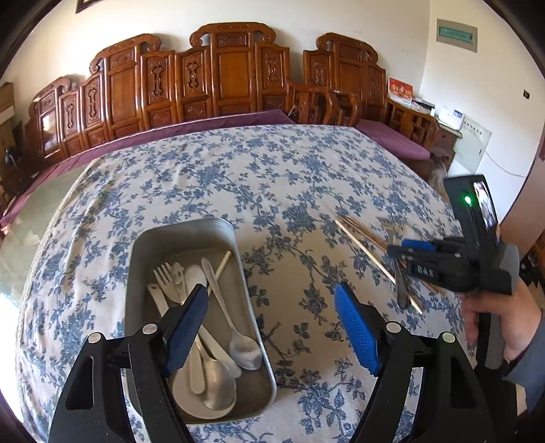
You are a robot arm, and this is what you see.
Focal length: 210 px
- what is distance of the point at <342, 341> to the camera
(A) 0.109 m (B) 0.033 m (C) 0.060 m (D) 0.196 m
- D
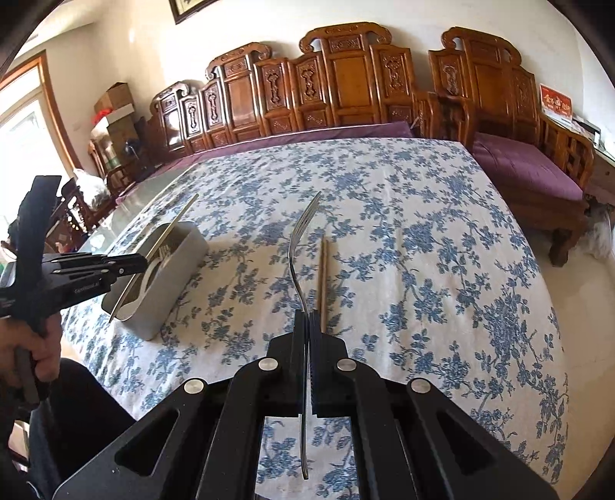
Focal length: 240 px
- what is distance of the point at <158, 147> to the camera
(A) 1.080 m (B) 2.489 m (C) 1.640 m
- C
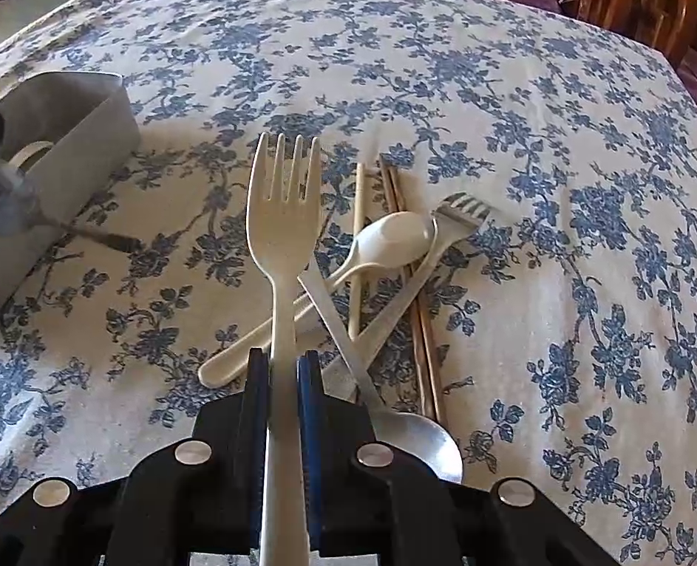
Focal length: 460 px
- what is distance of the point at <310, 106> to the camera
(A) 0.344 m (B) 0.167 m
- A
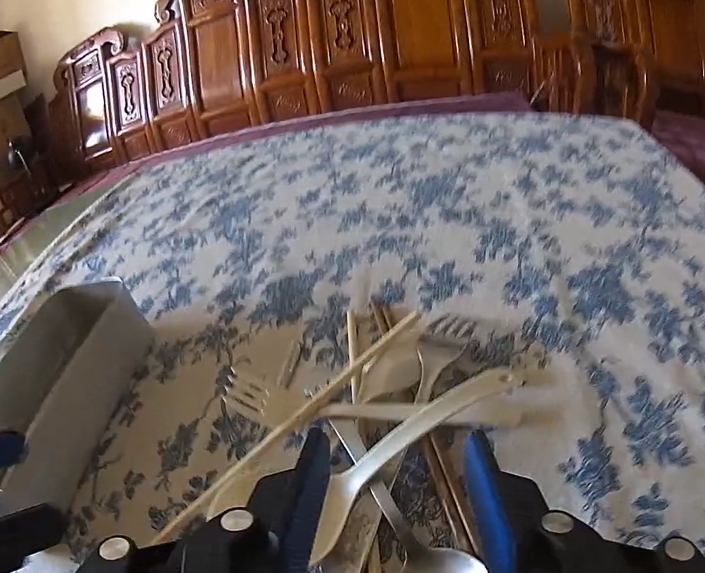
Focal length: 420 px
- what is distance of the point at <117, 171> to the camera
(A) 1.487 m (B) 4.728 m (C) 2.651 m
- A
